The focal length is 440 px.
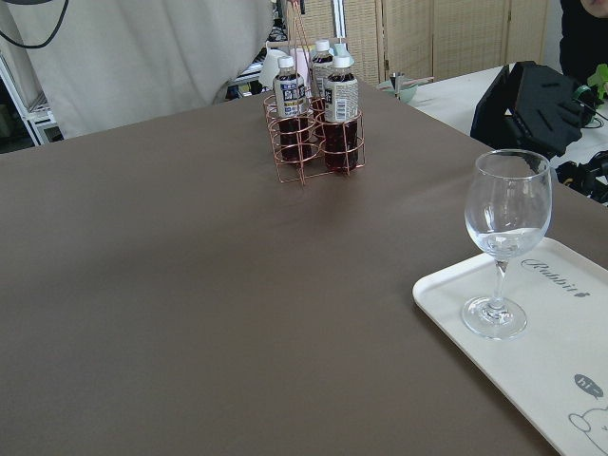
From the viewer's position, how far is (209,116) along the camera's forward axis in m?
1.321

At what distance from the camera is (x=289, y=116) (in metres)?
0.864

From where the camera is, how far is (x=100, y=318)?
2.006 ft

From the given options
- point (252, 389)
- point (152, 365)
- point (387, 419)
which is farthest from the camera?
point (152, 365)

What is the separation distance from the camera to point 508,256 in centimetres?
42.6

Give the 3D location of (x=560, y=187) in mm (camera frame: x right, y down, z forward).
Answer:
(418, -64, 717)

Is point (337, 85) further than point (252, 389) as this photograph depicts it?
Yes

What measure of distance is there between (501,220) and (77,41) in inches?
73.74

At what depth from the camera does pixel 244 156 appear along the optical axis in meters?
1.021

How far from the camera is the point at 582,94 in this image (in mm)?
1080

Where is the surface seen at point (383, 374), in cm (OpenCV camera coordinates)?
(8.3, 15.8, 46.7)

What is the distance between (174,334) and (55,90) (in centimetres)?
167.0

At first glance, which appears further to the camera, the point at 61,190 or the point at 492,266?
the point at 61,190

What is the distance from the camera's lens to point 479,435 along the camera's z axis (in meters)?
0.398

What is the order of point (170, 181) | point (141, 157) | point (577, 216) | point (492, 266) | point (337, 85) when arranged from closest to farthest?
point (492, 266), point (577, 216), point (337, 85), point (170, 181), point (141, 157)

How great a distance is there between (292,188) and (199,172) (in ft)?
0.829

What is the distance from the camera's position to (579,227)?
62.5cm

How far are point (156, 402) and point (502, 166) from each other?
43.7 centimetres

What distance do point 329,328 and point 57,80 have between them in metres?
1.787

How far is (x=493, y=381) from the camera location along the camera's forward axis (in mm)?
432

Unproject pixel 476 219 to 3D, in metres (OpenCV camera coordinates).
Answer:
(0.164, -0.006, 0.421)

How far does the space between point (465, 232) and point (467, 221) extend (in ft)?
0.750

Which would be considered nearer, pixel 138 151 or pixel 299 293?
pixel 299 293
